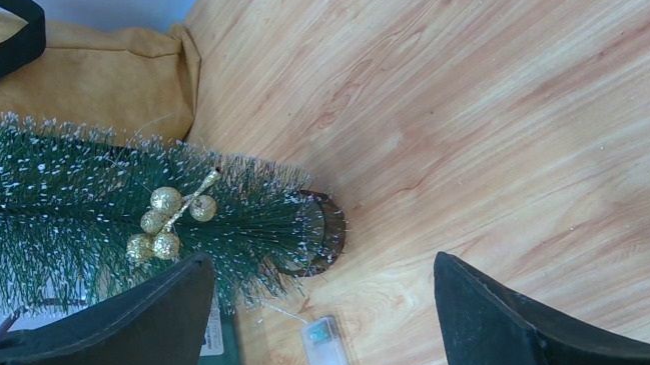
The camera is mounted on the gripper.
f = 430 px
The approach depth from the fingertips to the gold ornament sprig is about 44 mm.
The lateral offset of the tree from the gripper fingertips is 133 mm left.
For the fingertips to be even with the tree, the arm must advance 53 mm.
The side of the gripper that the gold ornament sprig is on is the left.
